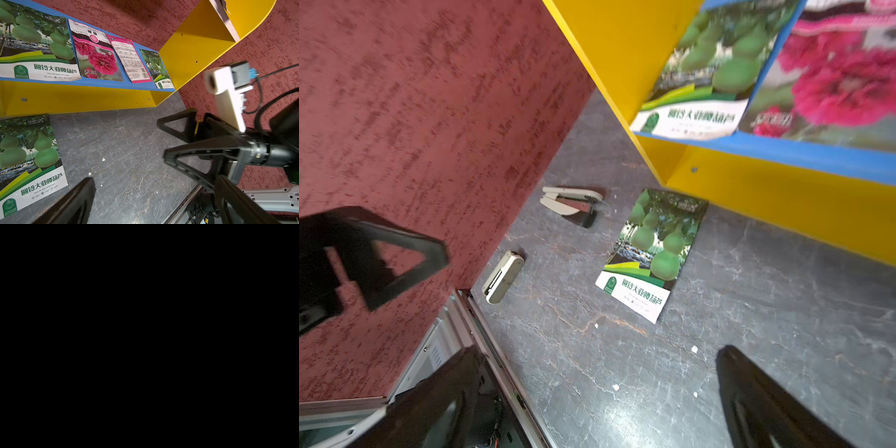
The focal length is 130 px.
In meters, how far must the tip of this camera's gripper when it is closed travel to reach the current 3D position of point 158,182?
0.41

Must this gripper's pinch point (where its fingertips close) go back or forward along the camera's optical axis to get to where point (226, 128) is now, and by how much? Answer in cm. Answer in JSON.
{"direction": "forward", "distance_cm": 7.2}

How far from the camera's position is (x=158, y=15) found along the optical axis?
59.1 centimetres

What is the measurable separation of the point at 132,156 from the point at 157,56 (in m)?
0.40

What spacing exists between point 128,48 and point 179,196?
21.77 inches

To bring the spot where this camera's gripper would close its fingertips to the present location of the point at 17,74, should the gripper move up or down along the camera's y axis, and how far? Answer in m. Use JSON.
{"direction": "up", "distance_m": 0.106}

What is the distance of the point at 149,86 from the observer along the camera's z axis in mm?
435

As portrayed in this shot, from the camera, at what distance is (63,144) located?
0.34 m

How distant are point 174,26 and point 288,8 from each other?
1.612ft

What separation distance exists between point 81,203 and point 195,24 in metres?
0.56

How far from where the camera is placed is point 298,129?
0.477 feet

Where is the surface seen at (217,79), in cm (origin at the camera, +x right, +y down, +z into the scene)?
(8.8, -3.9, 15.7)

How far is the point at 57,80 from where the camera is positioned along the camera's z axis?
250mm

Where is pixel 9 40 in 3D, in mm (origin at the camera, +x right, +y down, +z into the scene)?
(-242, -116, 227)

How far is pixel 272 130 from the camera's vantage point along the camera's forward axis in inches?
6.88

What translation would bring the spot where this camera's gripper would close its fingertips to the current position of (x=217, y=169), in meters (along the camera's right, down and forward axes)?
(0.074, 0.012, 0.046)

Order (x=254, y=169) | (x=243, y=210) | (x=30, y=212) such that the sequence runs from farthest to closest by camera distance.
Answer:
(x=254, y=169)
(x=30, y=212)
(x=243, y=210)

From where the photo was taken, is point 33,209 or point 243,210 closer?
point 243,210

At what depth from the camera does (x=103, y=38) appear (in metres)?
0.38

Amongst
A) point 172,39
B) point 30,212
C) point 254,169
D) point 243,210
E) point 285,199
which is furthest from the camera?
point 254,169

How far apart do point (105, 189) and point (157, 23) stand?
2.275 feet

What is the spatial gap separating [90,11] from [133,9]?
0.17 m

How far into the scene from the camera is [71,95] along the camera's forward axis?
0.40 m

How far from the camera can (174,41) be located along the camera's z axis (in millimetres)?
525

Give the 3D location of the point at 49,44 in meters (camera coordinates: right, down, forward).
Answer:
(-0.204, -0.130, 0.266)

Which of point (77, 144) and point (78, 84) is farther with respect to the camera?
point (77, 144)
